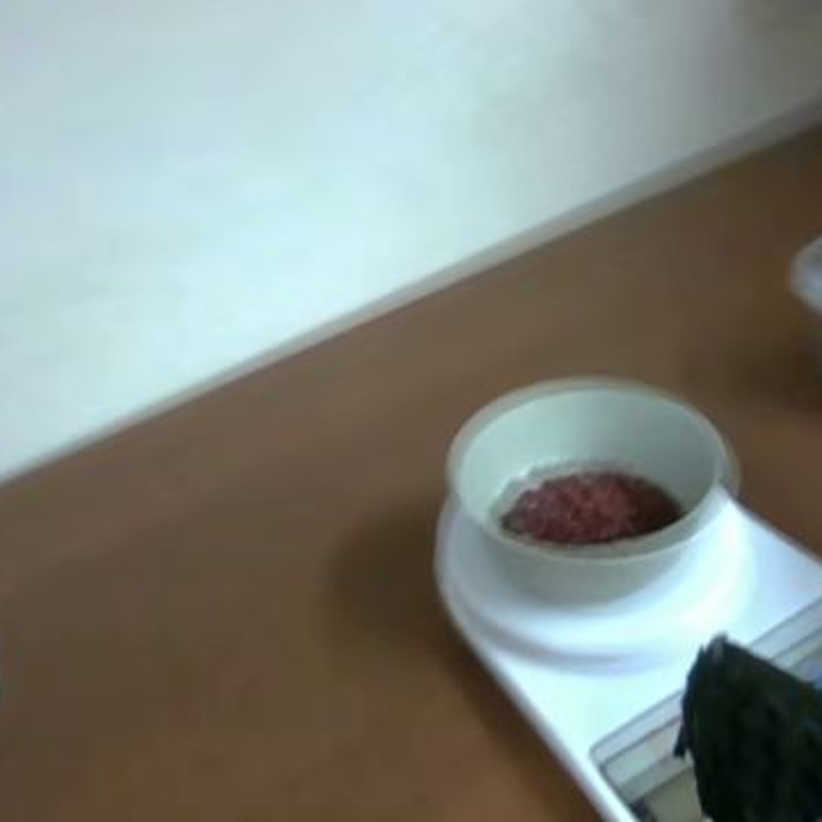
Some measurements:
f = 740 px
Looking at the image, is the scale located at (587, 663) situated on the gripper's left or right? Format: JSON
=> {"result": "right"}
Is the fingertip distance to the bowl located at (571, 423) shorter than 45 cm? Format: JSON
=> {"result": true}
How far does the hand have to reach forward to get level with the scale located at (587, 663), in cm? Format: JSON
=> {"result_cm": 17}
